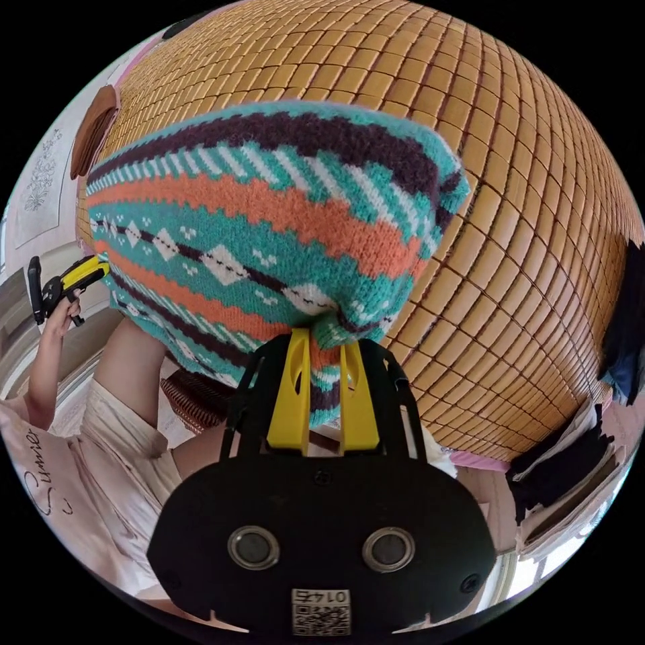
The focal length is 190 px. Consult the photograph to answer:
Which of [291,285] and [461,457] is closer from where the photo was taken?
[291,285]

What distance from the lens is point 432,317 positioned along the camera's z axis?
147 mm

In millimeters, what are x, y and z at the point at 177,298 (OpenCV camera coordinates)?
(-150, -32, 159)

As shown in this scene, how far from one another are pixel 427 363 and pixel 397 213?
0.495 feet

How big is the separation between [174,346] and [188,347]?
4.8 centimetres

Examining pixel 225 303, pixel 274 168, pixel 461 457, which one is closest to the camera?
pixel 274 168

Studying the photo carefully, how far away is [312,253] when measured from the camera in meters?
0.092

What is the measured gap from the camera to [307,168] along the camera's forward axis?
0.223 ft

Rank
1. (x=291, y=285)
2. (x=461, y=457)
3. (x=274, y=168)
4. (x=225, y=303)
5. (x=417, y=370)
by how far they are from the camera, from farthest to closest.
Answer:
(x=461, y=457), (x=417, y=370), (x=225, y=303), (x=291, y=285), (x=274, y=168)

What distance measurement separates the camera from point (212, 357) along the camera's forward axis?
0.644 ft

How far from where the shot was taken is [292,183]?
2.95 inches

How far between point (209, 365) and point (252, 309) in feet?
0.407

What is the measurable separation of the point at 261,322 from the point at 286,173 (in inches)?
4.14

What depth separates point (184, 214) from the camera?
0.103 m

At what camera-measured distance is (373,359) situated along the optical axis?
92 millimetres

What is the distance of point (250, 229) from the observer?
97 mm

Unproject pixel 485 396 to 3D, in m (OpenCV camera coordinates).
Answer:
(0.198, 0.080, 0.167)

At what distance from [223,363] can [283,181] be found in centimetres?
18.8

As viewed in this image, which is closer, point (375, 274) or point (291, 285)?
point (375, 274)

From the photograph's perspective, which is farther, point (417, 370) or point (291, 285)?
point (417, 370)

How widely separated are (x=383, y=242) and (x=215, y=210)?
0.347ft

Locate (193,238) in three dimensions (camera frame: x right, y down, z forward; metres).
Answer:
(-0.097, -0.069, 0.113)

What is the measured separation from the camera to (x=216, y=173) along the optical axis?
0.265ft
